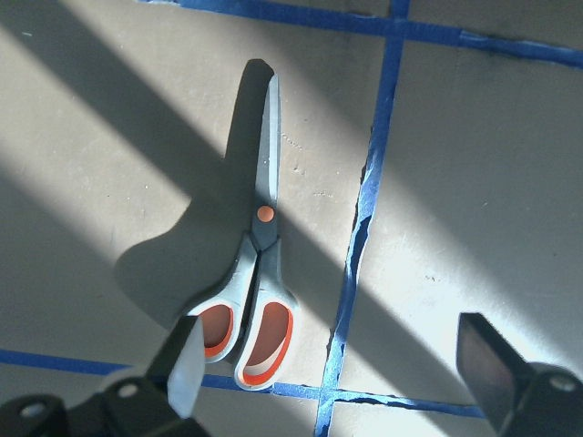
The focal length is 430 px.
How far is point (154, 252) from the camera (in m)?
0.265
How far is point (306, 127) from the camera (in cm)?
24.8
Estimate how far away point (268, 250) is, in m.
0.258
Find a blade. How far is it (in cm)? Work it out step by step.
Location: (264, 225)
Endpoints: (264, 249), (269, 83)
Size in the image = sqrt((269 - 264)^2 + (249 - 83)^2) = 166 px
Physical size ≈ 9.7 cm
Depth = focal length * physical size / size in the image = 430 * 9.7 / 166 = 25.1 cm
